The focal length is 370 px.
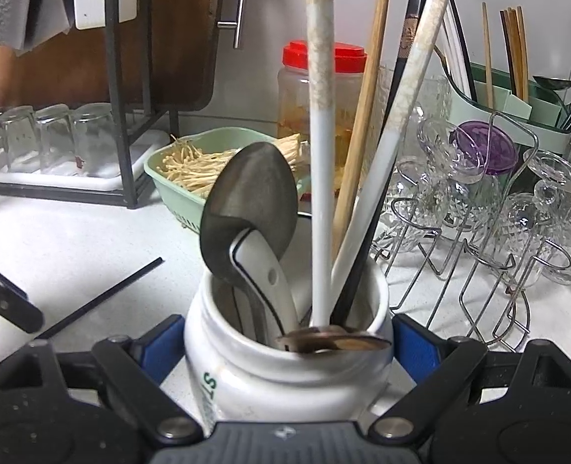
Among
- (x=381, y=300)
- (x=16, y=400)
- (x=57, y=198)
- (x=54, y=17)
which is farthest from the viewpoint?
(x=57, y=198)

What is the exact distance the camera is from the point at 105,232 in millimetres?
346

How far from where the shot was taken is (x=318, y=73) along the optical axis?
0.276ft

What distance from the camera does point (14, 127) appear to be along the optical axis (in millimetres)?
399

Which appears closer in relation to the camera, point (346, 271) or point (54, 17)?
point (346, 271)

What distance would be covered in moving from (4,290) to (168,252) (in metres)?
0.17

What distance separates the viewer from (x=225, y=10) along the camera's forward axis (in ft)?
1.20

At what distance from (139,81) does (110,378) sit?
397 mm

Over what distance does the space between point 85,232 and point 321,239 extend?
326 millimetres

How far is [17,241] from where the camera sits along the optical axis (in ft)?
1.04

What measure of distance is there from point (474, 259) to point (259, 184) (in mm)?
320

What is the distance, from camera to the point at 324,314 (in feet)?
0.35

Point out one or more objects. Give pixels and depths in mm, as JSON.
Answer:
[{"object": "white ceramic jar", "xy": [281, 373], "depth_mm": 93}, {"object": "green utensil holder", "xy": [514, 104], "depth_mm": 342}]

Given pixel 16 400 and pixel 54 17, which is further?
pixel 54 17

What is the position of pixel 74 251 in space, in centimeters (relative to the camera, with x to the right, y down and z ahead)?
(-20.5, 1.9, 31.7)

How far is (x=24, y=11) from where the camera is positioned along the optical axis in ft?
0.88

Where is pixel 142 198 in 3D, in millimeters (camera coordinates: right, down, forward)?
(-163, -38, 398)

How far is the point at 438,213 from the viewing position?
0.29 metres
